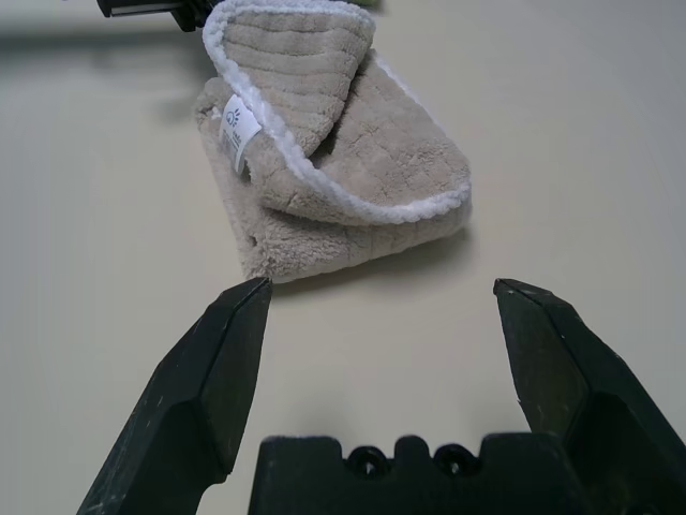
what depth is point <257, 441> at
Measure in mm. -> Somewhere near 168mm.
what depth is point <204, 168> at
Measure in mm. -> Somewhere near 252mm.
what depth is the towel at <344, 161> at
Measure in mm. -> Somewhere near 235mm.
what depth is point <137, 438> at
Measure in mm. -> Somewhere near 69mm.
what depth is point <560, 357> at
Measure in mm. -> Somewhere near 85mm.
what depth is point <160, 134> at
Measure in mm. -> Somewhere near 264mm.
